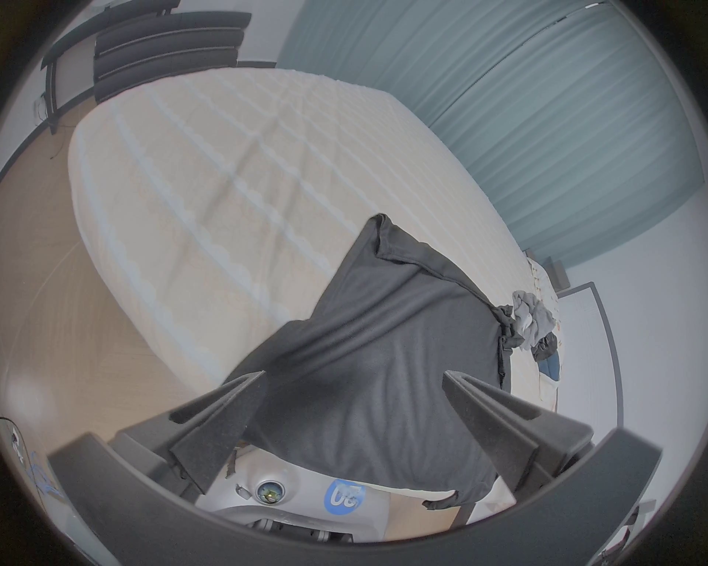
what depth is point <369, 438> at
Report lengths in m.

I'd estimate 0.168 m.

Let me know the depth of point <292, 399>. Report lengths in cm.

Estimated at 14.8 cm.

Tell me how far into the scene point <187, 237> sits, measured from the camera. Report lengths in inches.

Depth: 5.7 in.

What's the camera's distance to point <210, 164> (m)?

That's 0.176 m.

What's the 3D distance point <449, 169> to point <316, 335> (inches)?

Roughly 34.7 in.

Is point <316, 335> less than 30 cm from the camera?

yes

